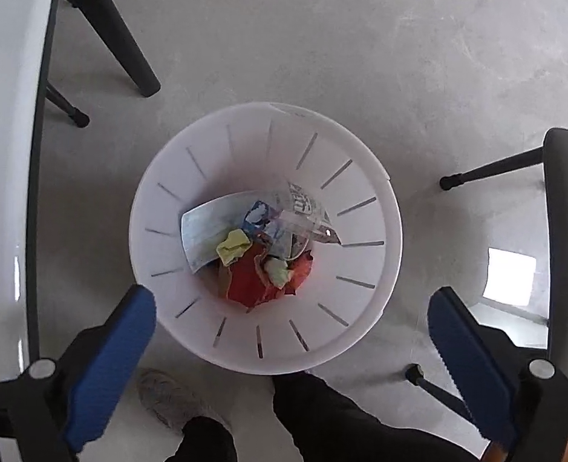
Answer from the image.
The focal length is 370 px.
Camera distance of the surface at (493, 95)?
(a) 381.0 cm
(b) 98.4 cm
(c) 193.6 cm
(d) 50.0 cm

b

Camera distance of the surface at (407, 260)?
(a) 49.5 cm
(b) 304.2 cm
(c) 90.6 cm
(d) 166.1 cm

c

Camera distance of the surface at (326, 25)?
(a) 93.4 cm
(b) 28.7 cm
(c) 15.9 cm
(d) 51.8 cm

a

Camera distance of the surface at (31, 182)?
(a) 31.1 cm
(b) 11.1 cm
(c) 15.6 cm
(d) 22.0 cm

b

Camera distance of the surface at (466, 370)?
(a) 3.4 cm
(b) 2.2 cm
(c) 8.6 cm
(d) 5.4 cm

c

